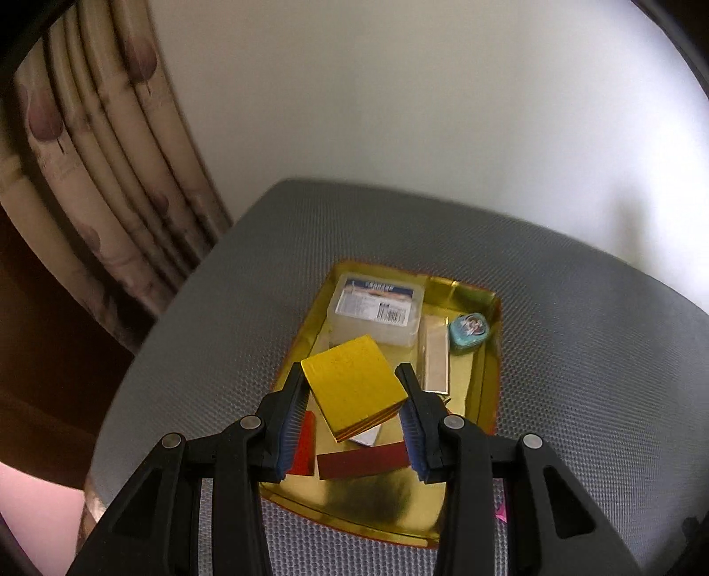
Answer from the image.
[request] What's the camera depth reading for the spot at pixel <405, 452>?
A. 0.182 meters
B. 0.096 meters
[reply] A
[request] How far is the spot at pixel <190, 181> from me, looking through this camera?
A. 1.072 meters
B. 0.530 meters
[reply] B
[request] The spot at pixel <511, 430> or the spot at pixel <541, 191>, which one's closer?
A. the spot at pixel <511, 430>
B. the spot at pixel <541, 191>
[reply] A
[request] Calculate the distance from the spot at pixel <511, 430> to the spot at pixel <190, 181>.
A. 0.761 meters
B. 0.358 meters
C. 0.168 meters
[reply] A
[request] What's the z-distance of the spot at pixel <440, 197> from the camera?
A. 0.257 meters
B. 0.411 meters
C. 0.161 meters
D. 0.657 meters
[reply] B
